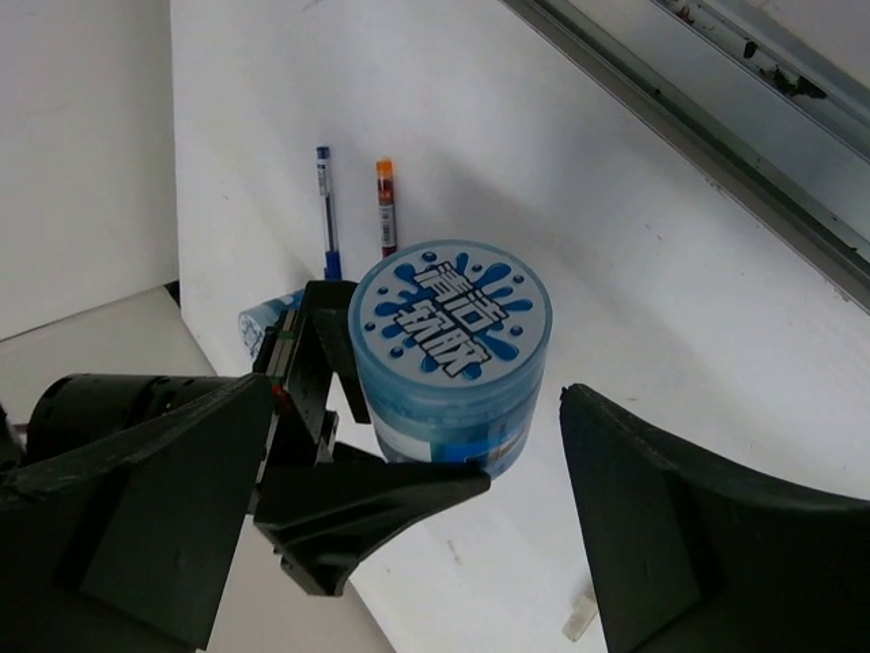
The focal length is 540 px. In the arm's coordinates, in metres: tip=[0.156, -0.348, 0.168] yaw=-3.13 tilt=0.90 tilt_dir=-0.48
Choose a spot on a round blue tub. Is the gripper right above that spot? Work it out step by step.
Round blue tub: at (450, 348)
Where the gripper would land: (676, 259)
Offset right in the image: about 0.000 m
Offset up in the image: about 0.008 m (measured in the arm's xy plane; from this camera angle, the point appears below the landing spot)
Image right, in the arm's axes = (cos(yaw), sin(yaw)) = (cos(-3.13), sin(-3.13)) = (-1.000, -0.012)
Image up, in the arm's axes = (-sin(yaw), cos(yaw)) = (0.012, -1.000)
Move = offset right * image right + offset up * image up = 0.000 * (-1.000, -0.012) + 0.008 * (0.012, -1.000) = (0.000, -0.008) m
Target = tip + move = (0.156, -0.348) + (0.000, -0.008) = (0.156, -0.356) m
Distance to move = sqrt(0.000^2 + (-0.008)^2) = 0.008 m
Lined up (within 0.02 m)? 0.008 < 0.02, so yes
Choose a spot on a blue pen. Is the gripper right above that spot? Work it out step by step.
Blue pen: at (328, 212)
Where the gripper would land: (676, 259)
Offset right in the image: about -0.274 m
Offset up in the image: about -0.038 m (measured in the arm's xy plane; from this camera angle, the point appears above the landing spot)
Image right, in the arm's axes = (cos(yaw), sin(yaw)) = (cos(-3.13), sin(-3.13)) = (-1.000, -0.012)
Image up, in the arm's axes = (-sin(yaw), cos(yaw)) = (0.012, -1.000)
Move = offset right * image right + offset up * image up = -0.274 * (-1.000, -0.012) + (-0.038) * (0.012, -1.000) = (0.274, 0.041) m
Target = tip + move = (0.156, -0.348) + (0.274, 0.041) = (0.430, -0.307) m
Distance to move = sqrt(0.274^2 + 0.041^2) = 0.277 m
Lined up (within 0.02 m)? 0.277 >= 0.02, so no
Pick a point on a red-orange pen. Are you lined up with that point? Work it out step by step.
Red-orange pen: at (386, 204)
Where the gripper would land: (676, 259)
Offset right in the image: about -0.196 m
Offset up in the image: about -0.015 m (measured in the arm's xy plane; from this camera angle, the point appears above the landing spot)
Image right, in the arm's axes = (cos(yaw), sin(yaw)) = (cos(-3.13), sin(-3.13)) = (-1.000, -0.012)
Image up, in the arm's axes = (-sin(yaw), cos(yaw)) = (0.012, -1.000)
Move = offset right * image right + offset up * image up = -0.196 * (-1.000, -0.012) + (-0.015) * (0.012, -1.000) = (0.196, 0.017) m
Target = tip + move = (0.156, -0.348) + (0.196, 0.017) = (0.352, -0.331) m
Distance to move = sqrt(0.196^2 + 0.017^2) = 0.197 m
Lined up (within 0.02 m)? 0.197 >= 0.02, so no
